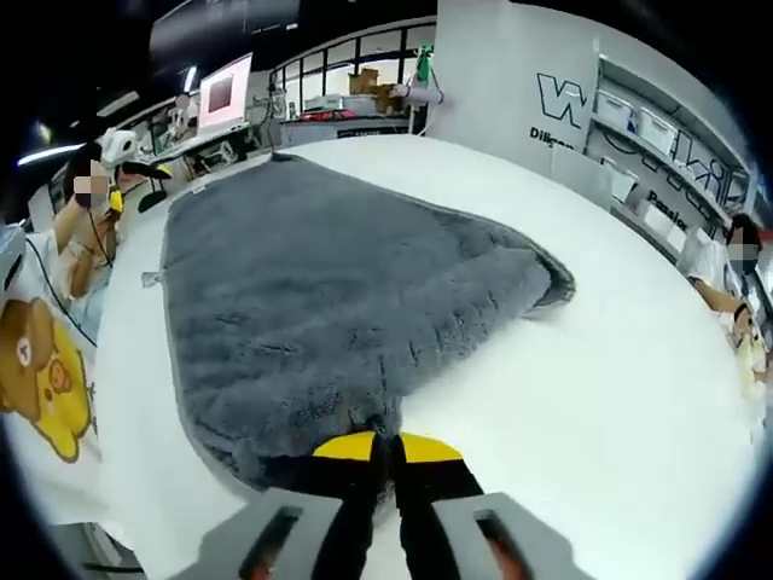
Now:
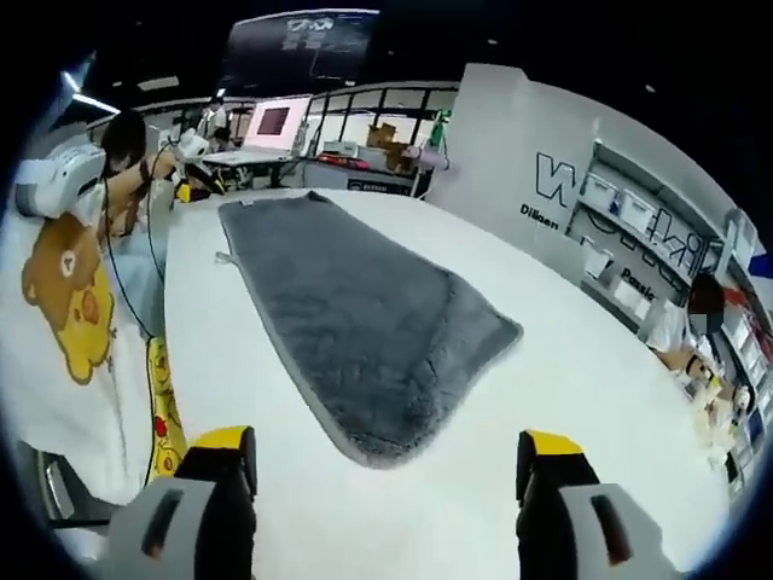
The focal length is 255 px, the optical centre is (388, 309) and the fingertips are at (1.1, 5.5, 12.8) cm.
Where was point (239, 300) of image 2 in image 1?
[157, 333]
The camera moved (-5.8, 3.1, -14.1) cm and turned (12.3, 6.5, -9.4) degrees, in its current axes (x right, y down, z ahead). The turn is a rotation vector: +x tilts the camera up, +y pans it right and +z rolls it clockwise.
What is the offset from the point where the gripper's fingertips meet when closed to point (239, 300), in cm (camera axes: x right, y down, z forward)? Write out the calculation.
In image 1: (157, 333)
Lens distortion: too large to triangulate
Depth by eye ≈ 26.9 cm
Right of the camera ≈ -17.9 cm
Down from the camera ≈ -1.2 cm
From the fingertips = (right, down, depth) - fingertips = (-17.9, -1.2, 26.9) - (1.1, 5.5, 12.8) = (-19.0, -6.7, 14.1) cm
Would closing now pinch that exact spot? no
